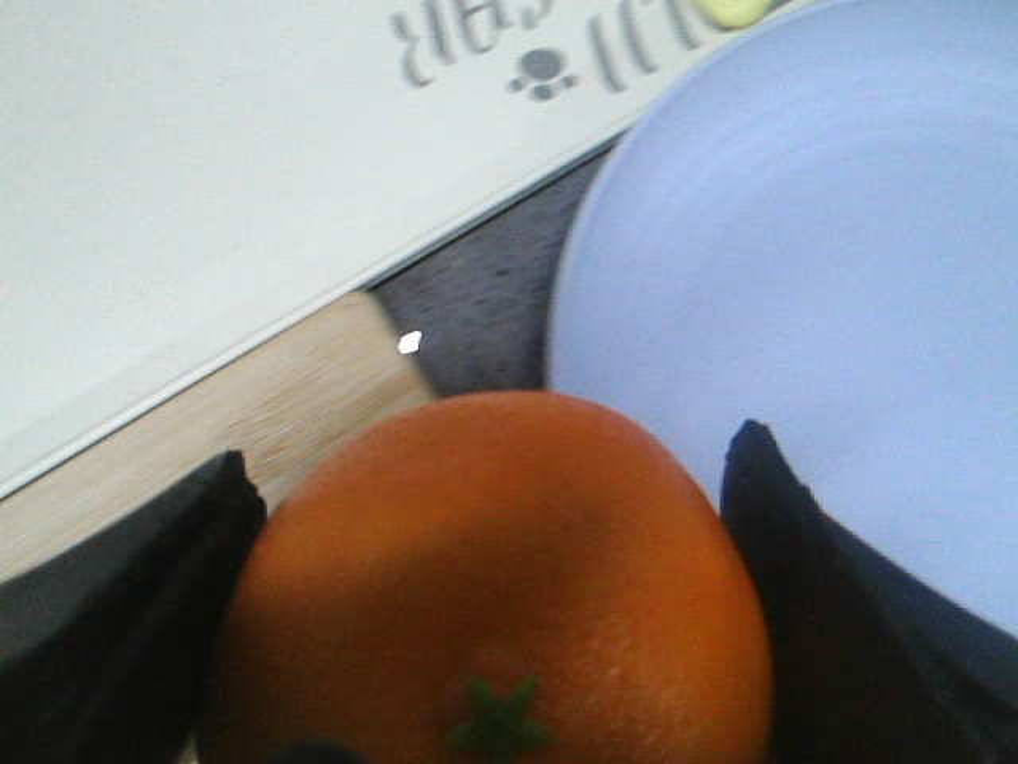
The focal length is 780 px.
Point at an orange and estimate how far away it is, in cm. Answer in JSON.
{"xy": [497, 545], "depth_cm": 8.4}
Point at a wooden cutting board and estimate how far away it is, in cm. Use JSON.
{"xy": [326, 378], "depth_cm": 20.9}
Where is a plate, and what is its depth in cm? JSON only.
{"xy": [789, 258], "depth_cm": 22.8}
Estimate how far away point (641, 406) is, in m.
0.213
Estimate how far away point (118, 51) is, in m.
0.259
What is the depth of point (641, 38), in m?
0.253
